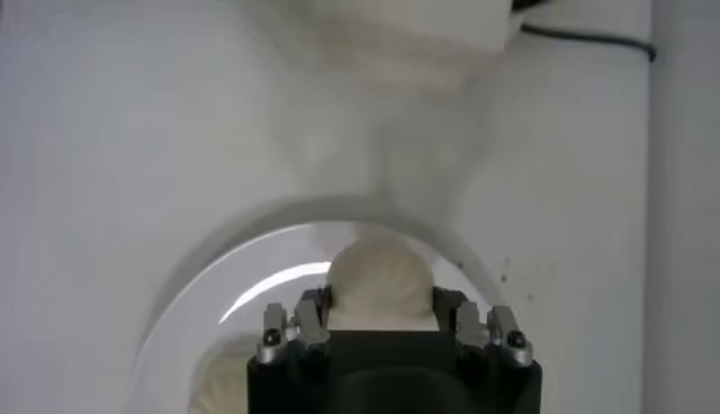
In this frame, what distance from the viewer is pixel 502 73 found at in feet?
1.184

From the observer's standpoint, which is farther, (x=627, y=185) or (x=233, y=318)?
(x=627, y=185)

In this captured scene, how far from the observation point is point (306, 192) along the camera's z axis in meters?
0.326

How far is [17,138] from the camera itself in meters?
0.297

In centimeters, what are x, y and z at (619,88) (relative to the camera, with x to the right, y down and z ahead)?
(26.2, -12.6, 37.9)

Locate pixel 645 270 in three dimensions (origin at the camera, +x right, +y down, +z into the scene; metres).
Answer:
(0.285, 0.060, 0.375)

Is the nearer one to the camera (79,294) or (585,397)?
(79,294)

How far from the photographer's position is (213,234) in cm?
31.3

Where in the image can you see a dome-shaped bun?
[381, 281]

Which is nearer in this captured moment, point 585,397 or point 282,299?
point 282,299

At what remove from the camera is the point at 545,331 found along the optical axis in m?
0.356

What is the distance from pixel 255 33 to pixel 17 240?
0.838 ft

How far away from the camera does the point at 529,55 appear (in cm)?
36.6

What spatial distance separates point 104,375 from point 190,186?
0.166m

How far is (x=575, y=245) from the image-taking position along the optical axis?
1.196 ft

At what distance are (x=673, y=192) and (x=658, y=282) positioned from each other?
9.1 cm

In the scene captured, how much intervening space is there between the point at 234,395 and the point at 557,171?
0.346 meters

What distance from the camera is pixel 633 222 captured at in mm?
376
